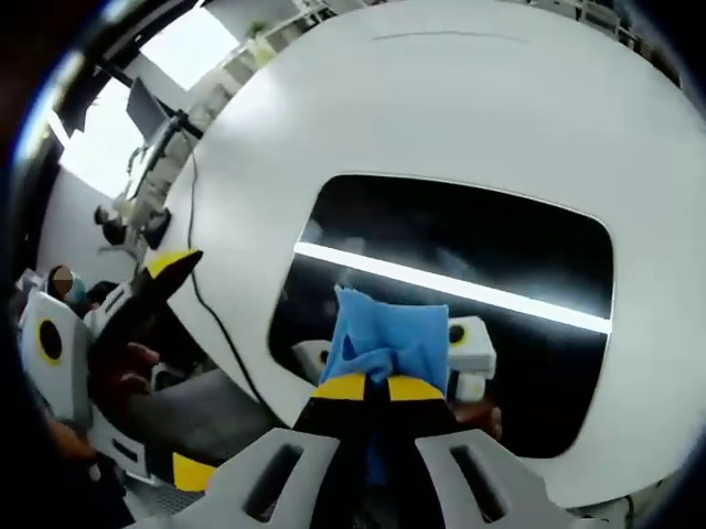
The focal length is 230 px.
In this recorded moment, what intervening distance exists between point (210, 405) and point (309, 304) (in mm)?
129

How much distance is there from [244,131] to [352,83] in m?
0.210

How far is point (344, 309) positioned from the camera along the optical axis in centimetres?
12.3

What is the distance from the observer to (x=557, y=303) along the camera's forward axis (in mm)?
102

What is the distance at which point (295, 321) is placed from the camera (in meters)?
0.164

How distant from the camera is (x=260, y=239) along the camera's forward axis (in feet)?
0.685

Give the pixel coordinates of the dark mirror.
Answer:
(485, 243)

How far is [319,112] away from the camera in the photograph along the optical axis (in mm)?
241

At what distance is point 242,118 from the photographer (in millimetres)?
353

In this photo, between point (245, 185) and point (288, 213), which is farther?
point (245, 185)

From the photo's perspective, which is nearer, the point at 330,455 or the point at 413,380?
the point at 330,455

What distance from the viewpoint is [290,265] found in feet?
0.589

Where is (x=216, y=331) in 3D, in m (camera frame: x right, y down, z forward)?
(-0.157, 0.066, 0.205)

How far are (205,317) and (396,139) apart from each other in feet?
0.899

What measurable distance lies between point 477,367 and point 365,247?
0.340ft

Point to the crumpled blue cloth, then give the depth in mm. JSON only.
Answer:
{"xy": [388, 336], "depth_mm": 114}

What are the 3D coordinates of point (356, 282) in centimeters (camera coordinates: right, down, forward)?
(-0.5, 0.9, 15.4)

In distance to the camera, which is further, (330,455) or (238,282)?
(238,282)

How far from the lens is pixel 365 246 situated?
0.159 meters
